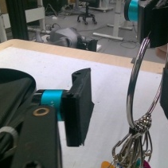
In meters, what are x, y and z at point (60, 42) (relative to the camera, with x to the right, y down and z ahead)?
(-0.243, -0.436, 1.868)

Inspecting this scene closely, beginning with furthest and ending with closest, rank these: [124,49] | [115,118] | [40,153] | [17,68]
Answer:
[124,49], [17,68], [115,118], [40,153]

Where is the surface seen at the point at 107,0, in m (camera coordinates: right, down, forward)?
(0.657, -2.302, 4.652)

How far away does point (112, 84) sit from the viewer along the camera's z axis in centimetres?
39.4

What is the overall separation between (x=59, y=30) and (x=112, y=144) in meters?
1.871

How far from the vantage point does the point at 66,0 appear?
4.247 metres

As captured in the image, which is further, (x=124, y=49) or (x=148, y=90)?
(x=124, y=49)

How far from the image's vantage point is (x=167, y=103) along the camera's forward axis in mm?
93

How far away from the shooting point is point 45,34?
2.417 metres

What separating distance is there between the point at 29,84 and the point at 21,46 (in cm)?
33.2

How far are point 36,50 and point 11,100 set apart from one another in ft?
1.102

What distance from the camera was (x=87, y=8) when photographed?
3.450 meters

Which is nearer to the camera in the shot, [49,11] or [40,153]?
[40,153]

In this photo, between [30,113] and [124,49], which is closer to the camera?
[30,113]

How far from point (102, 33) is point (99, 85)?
99.96 inches

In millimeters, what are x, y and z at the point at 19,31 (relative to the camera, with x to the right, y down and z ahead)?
(-450, -374, 1302)

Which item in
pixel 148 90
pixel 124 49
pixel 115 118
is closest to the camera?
pixel 115 118

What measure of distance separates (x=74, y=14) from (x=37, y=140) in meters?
4.167

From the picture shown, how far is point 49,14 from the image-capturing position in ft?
11.995

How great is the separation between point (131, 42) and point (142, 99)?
7.716 ft

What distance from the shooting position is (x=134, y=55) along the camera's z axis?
6.960 feet

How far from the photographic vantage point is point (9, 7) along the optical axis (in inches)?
48.23

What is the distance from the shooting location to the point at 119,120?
295 mm
